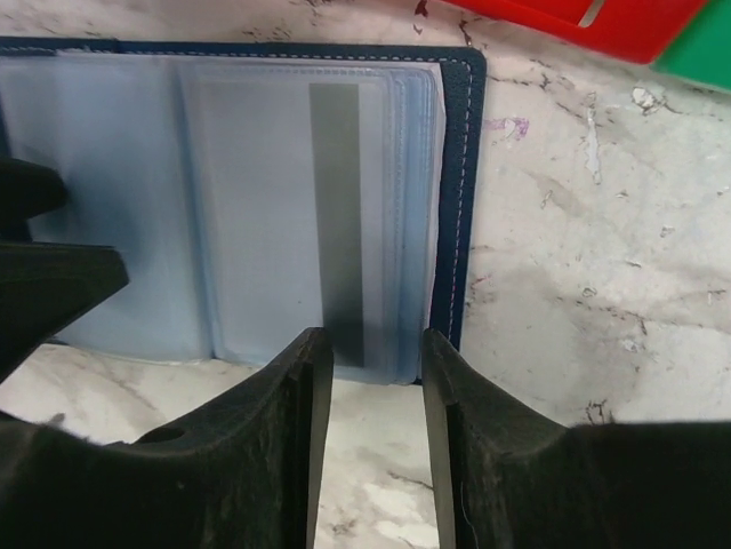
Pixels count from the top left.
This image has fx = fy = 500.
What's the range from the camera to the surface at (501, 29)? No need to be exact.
12 centimeters

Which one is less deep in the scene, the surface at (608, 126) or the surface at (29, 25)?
the surface at (608, 126)

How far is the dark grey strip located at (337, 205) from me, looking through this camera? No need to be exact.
14 centimeters

